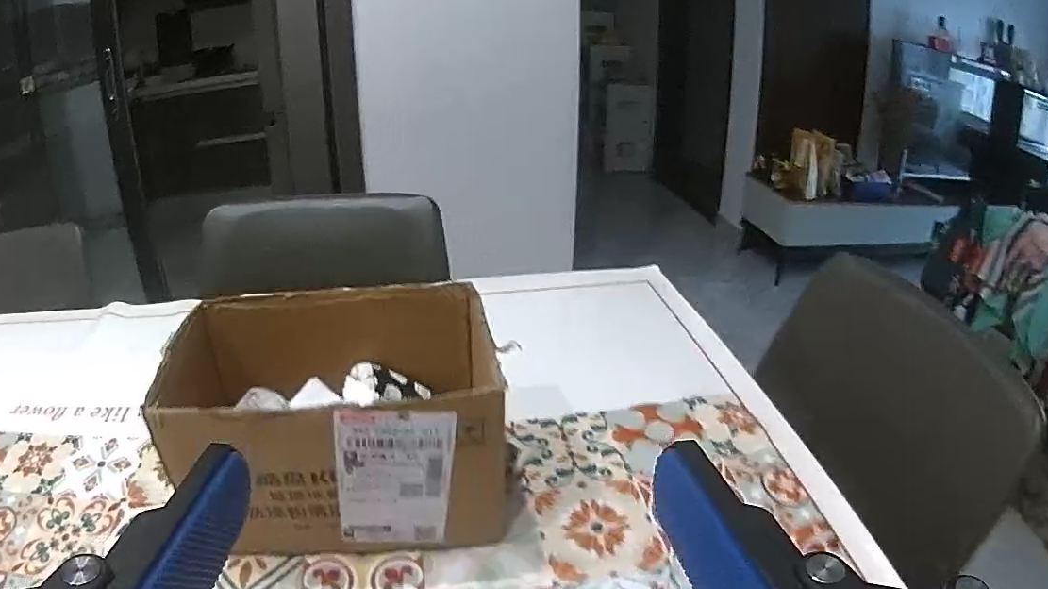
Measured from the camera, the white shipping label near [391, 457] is 35.0 centimetres away.
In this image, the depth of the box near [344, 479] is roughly 35.6 centimetres.
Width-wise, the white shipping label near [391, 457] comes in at 7.3 centimetres.
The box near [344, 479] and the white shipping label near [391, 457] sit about 3.7 centimetres from each other.
